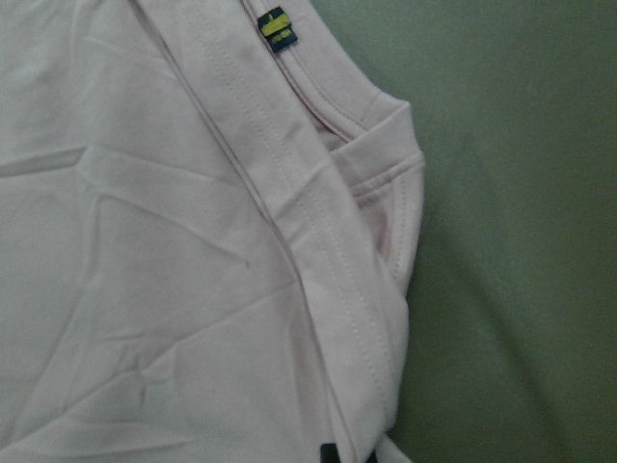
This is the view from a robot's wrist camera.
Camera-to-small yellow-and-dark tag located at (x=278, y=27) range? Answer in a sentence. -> The distance between the lens and the small yellow-and-dark tag located at (x=278, y=27) is 0.180 m.
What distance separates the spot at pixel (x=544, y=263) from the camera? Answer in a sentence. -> The camera is separated from the spot at pixel (x=544, y=263) by 0.179 m.
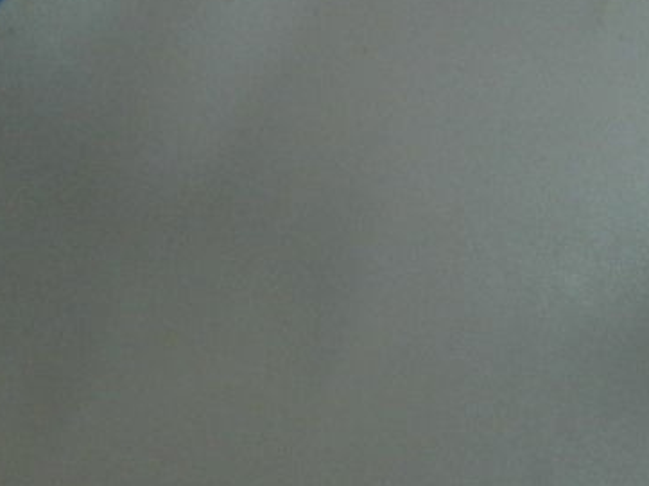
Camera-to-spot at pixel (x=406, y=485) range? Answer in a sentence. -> The distance between the lens and the spot at pixel (x=406, y=485) is 0.288 m.
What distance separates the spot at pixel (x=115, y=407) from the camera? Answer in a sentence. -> The camera is separated from the spot at pixel (x=115, y=407) by 0.274 m.
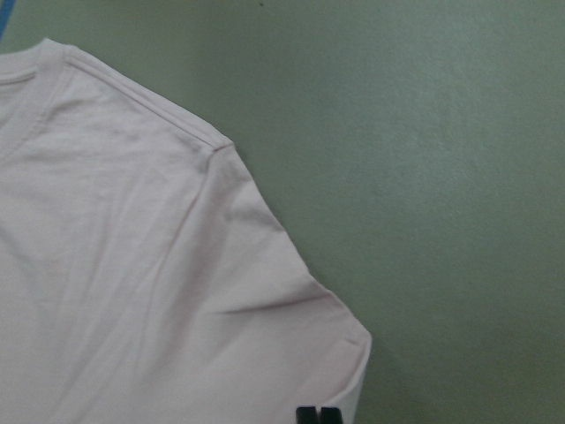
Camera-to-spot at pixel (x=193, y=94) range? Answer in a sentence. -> The distance between the lens and the spot at pixel (x=193, y=94) is 0.259 m.
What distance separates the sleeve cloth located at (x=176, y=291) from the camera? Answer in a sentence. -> The camera is separated from the sleeve cloth located at (x=176, y=291) by 0.226 m.
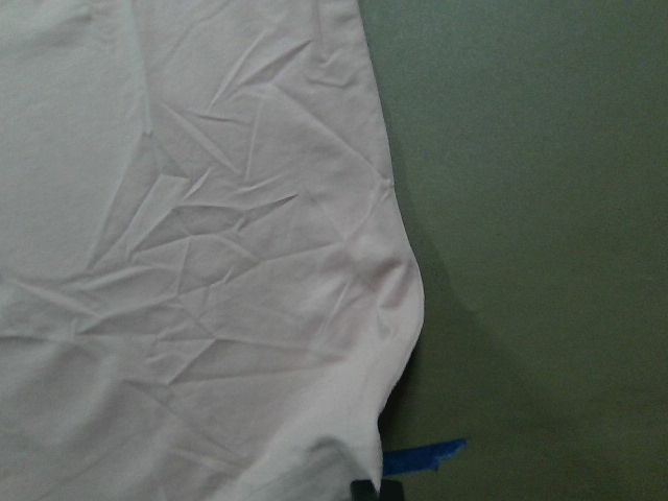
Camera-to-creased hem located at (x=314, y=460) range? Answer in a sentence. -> The distance between the lens and the creased hem located at (x=314, y=460) is 0.187 m.
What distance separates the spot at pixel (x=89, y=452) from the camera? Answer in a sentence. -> The camera is separated from the spot at pixel (x=89, y=452) by 0.232 m.
